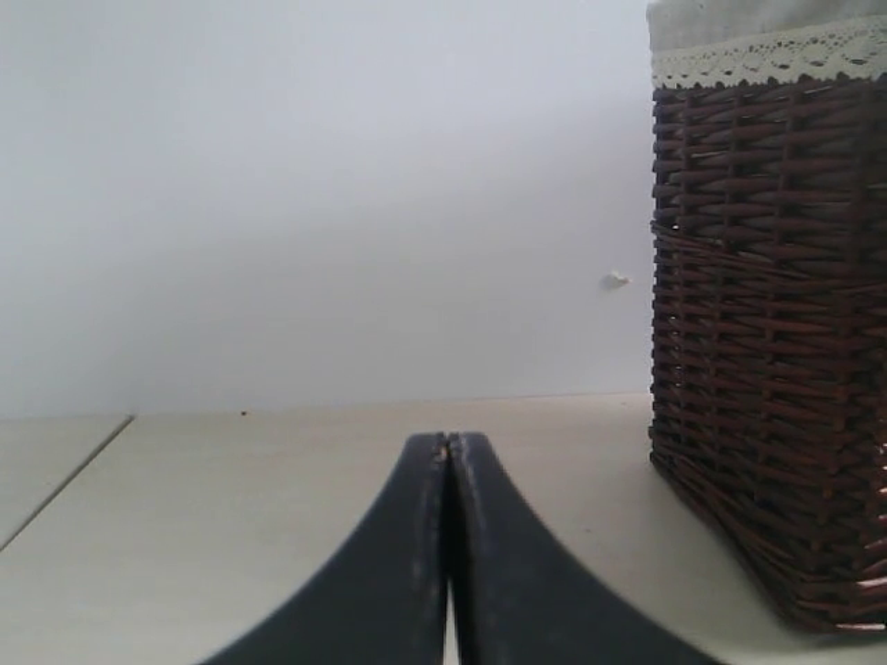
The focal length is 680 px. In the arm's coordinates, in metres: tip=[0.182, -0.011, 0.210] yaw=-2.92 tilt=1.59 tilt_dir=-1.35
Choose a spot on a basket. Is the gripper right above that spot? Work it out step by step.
Basket: pixel (768, 432)
Where the gripper would land: below the picture
Offset right in the picture: about 0.179 m
Offset up in the picture: about 0.245 m
Picture right, in the arm's axes = (cos(yaw), sin(yaw)) = (cos(-2.92), sin(-2.92)) = (-0.976, -0.220)
Picture up, in the arm's axes = (-sin(yaw), cos(yaw)) = (0.220, -0.976)
Move = offset right * picture right + offset up * picture up = 0.179 * (-0.976, -0.220) + 0.245 * (0.220, -0.976) = (-0.121, -0.278) m
New position = tip + move = (0.182, -0.011) + (-0.121, -0.278) = (0.061, -0.289) m
Length of the move = sqrt((-0.121)^2 + (-0.278)^2) = 0.303 m
Lined up (within 0.02 m)? 0.303 >= 0.02, so no
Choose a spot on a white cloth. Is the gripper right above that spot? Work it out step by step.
White cloth: pixel (707, 42)
Where the gripper would land: below the picture
Offset right in the picture: about 0.157 m
Offset up in the picture: about 0.328 m
Picture right, in the arm's axes = (cos(yaw), sin(yaw)) = (cos(-2.92), sin(-2.92)) = (-0.976, -0.220)
Picture up, in the arm's axes = (-sin(yaw), cos(yaw)) = (0.220, -0.976)
Move = offset right * picture right + offset up * picture up = 0.157 * (-0.976, -0.220) + 0.328 * (0.220, -0.976) = (-0.081, -0.355) m
New position = tip + move = (0.182, -0.011) + (-0.081, -0.355) = (0.101, -0.366) m
Length of the move = sqrt((-0.081)^2 + (-0.355)^2) = 0.364 m
Lined up (within 0.02 m)? 0.364 >= 0.02, so no
